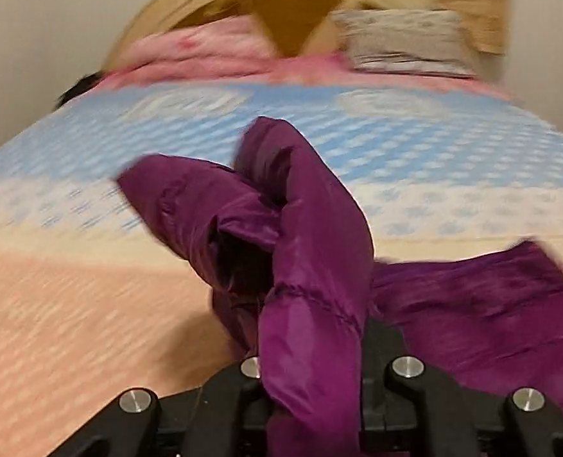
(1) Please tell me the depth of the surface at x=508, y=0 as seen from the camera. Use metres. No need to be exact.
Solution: 1.5
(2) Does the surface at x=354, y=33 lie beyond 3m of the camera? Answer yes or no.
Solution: No
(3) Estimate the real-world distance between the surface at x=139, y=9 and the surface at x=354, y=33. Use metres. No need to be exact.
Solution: 1.1
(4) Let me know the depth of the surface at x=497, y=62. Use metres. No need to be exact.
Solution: 1.6
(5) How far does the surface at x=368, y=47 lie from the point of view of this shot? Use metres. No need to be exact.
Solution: 1.4
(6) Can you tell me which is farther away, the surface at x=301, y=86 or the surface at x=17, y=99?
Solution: surface at x=17, y=99
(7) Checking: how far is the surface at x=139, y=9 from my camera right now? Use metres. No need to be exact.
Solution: 1.7
